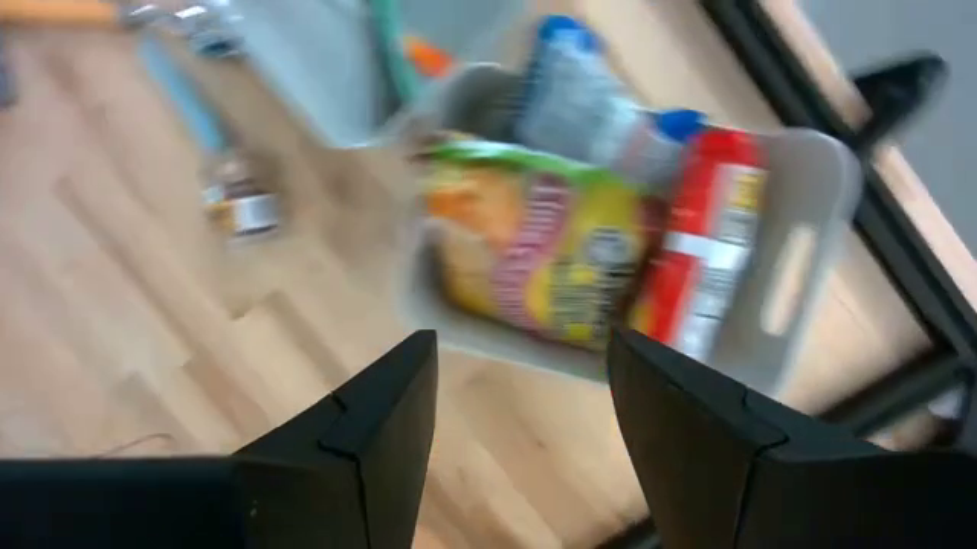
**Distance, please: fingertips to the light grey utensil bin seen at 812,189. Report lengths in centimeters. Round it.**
20 cm

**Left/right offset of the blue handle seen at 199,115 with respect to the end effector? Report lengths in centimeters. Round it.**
left by 19 cm

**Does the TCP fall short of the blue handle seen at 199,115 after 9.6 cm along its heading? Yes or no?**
yes

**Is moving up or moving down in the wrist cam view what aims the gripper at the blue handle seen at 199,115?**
up

